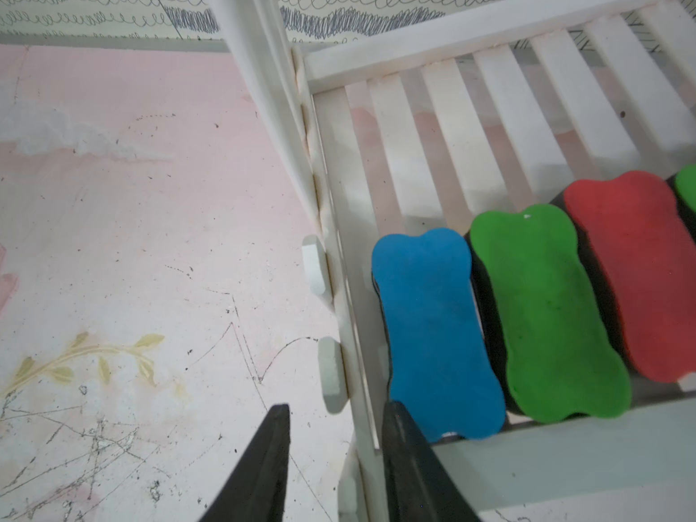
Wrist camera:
Query: check: width of the blue eraser < 2 cm? True or false?
Result: false
Query: Can you tell how far the blue eraser is from the camera? Measure in cm. No need to be exact.
Result: 11 cm
